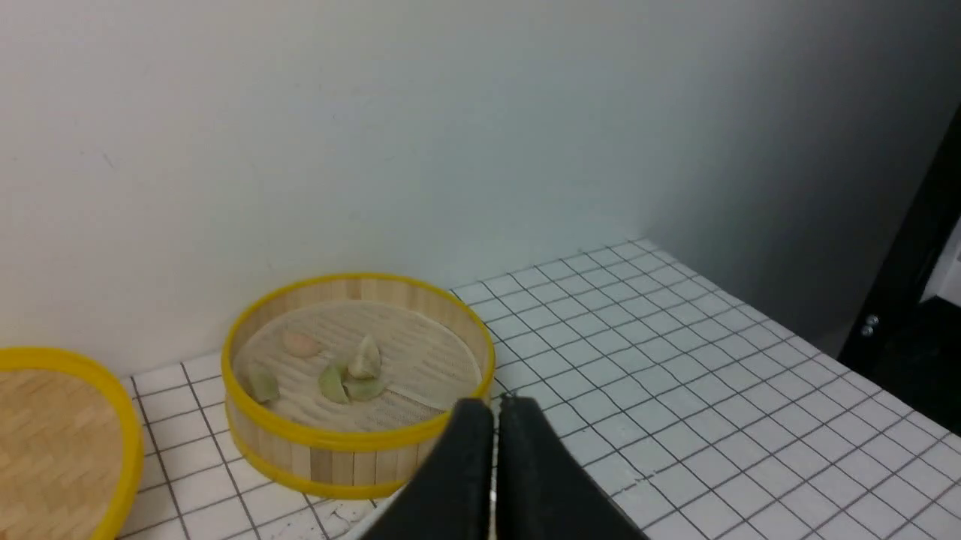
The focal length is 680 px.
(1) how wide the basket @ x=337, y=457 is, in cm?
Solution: 23.1
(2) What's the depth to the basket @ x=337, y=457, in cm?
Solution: 55.0
